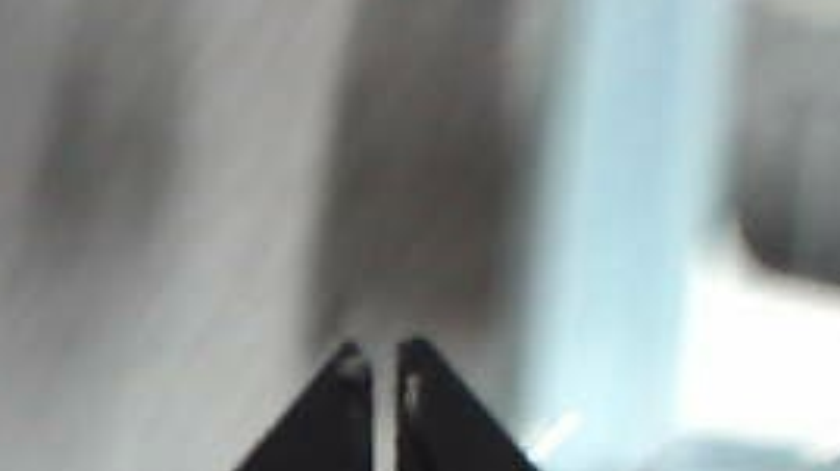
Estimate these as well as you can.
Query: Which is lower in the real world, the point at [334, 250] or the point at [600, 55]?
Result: the point at [334, 250]
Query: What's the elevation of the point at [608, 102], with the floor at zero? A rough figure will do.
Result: 4 cm
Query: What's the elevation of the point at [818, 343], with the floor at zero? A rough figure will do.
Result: 4 cm
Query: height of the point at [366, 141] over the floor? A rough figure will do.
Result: 0 cm
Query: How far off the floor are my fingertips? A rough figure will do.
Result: 5 cm
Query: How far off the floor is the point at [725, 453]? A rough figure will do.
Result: 4 cm
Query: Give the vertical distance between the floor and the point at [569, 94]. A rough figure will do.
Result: 4 cm
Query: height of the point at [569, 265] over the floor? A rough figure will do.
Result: 4 cm
